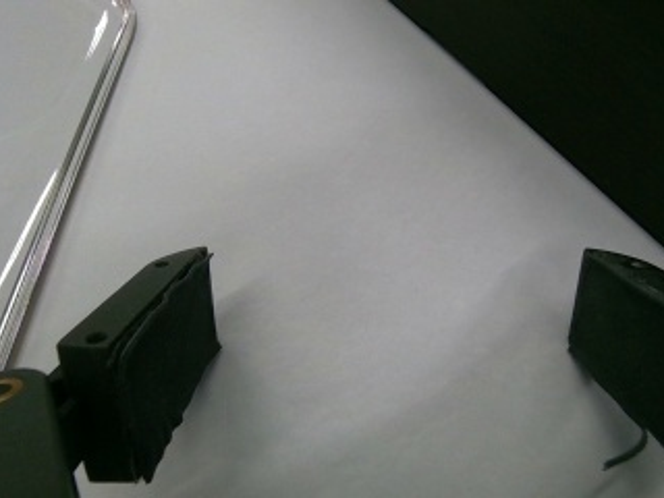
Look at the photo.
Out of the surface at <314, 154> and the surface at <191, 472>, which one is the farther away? The surface at <314, 154>
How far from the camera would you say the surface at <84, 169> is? 13 cm
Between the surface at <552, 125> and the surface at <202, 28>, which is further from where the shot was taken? The surface at <202, 28>
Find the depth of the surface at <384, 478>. 9 cm
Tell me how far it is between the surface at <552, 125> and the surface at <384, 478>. 10 cm
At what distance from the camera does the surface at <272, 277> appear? 11 cm
